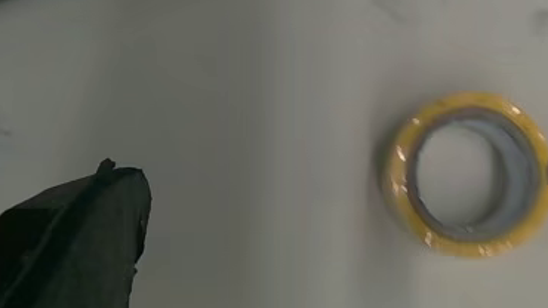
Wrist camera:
The true width of the tape roll at (x=525, y=199) is 0.04 meters.
The range from the camera to the tape roll at (x=525, y=199) is 0.16 meters.
